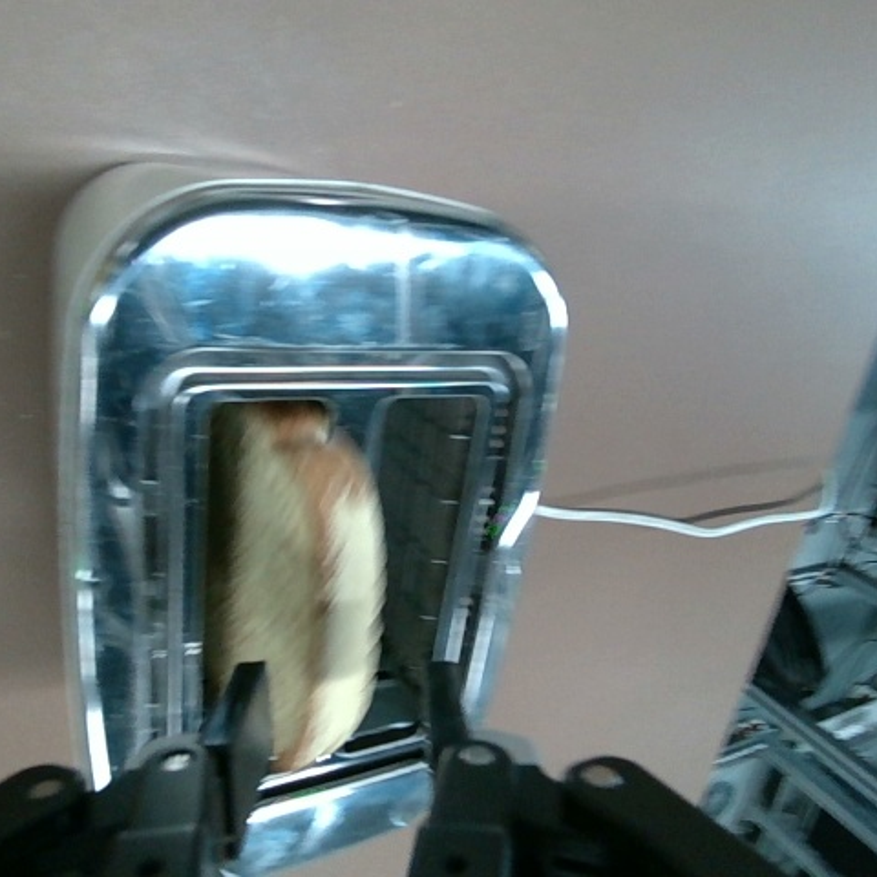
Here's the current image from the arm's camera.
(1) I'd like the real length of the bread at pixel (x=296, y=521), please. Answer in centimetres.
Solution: About 10.6 centimetres.
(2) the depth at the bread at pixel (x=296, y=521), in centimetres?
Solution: About 19.1 centimetres.
